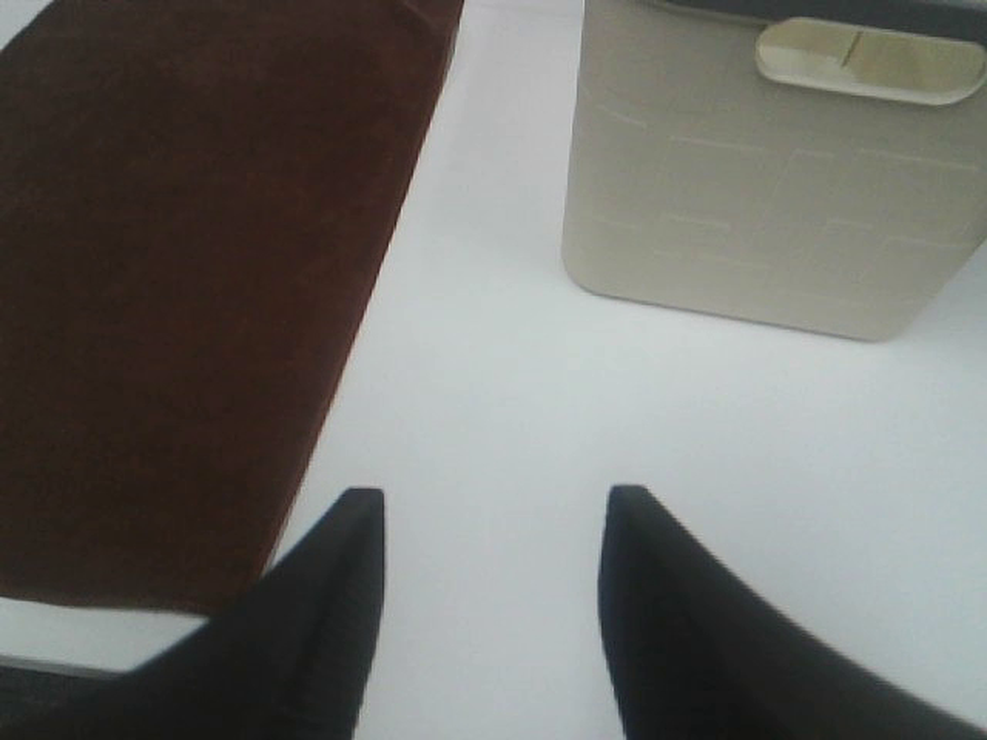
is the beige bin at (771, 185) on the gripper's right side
Yes.
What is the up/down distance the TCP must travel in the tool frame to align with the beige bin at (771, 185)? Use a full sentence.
On the wrist cam picture, the beige bin at (771, 185) is away from where the fingers aim, vertically, by 0.011 meters up.
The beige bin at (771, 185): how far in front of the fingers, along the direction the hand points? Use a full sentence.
Along the gripper's pointing direction, the beige bin at (771, 185) lies ahead of the fingertips by 0.267 meters.
